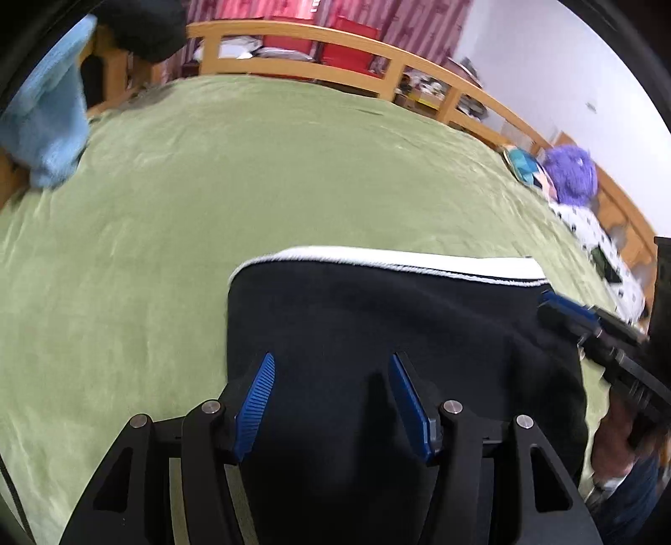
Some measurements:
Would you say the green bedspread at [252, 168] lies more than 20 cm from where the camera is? Yes
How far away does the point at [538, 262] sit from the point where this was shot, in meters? 0.396 m
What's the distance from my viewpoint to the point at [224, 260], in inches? 8.5 in
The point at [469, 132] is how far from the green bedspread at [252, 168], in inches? 44.0 in
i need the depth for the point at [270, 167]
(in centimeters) 32.5 cm
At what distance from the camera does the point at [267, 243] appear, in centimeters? 24.0 cm
